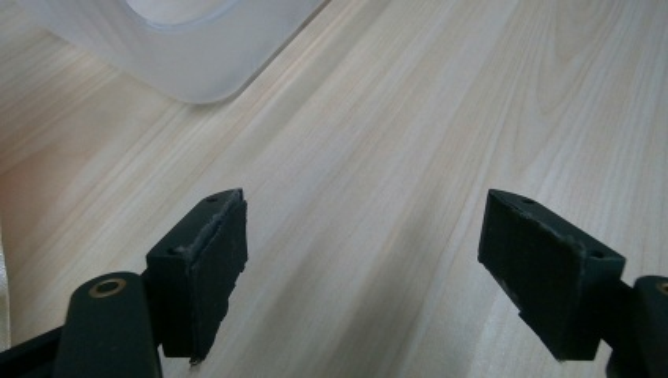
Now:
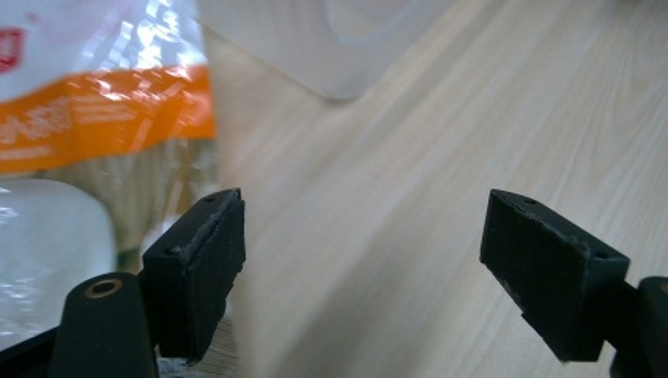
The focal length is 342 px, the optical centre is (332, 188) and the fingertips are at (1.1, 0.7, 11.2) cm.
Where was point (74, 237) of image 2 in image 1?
out of view
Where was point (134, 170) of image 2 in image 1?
out of view
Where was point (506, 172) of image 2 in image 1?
[413, 172]
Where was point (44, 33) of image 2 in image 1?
out of view
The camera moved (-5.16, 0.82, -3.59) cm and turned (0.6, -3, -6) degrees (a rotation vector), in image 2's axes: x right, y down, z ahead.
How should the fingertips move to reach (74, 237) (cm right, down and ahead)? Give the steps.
Match in image 1: out of view, so can't triangulate
Depth by eye: about 13.1 cm
Right of the camera = (x - centre x) * depth / focal length = (74 - 332) * 13.1 / 342 = -9.9 cm
Down from the camera = (y - centre y) * depth / focal length = (237 - 188) * 13.1 / 342 = 1.9 cm
Offset = (right, down, depth) - fingertips = (-9.9, 1.9, 13.1) - (1.1, 0.7, 11.2) = (-11.0, 1.2, 1.9) cm
Between the fingers? no
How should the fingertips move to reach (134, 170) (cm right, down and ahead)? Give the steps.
Match in image 1: out of view, so can't triangulate
Depth by eye: about 14.6 cm
Right of the camera = (x - centre x) * depth / focal length = (134 - 332) * 14.6 / 342 = -8.5 cm
Down from the camera = (y - centre y) * depth / focal length = (170 - 188) * 14.6 / 342 = -0.8 cm
Offset = (right, down, depth) - fingertips = (-8.5, -0.8, 14.6) - (1.1, 0.7, 11.2) = (-9.6, -1.5, 3.4) cm
Between the fingers? no
